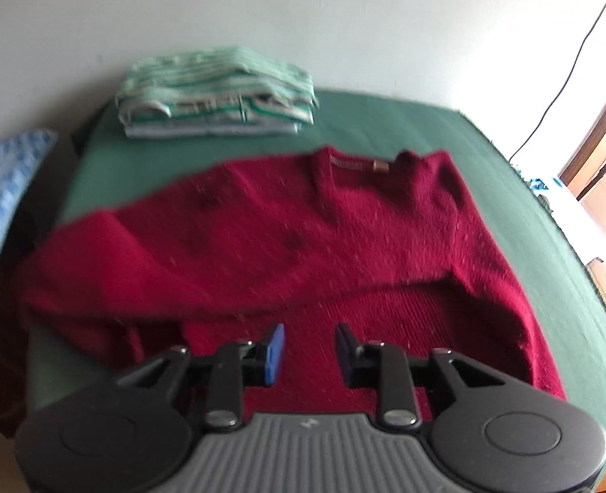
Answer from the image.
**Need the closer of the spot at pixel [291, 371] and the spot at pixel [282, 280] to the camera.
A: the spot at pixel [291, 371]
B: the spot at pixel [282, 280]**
A

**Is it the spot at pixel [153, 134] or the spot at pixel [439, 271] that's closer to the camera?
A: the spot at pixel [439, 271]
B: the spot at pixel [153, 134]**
A

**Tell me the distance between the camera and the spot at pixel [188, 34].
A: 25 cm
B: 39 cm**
B

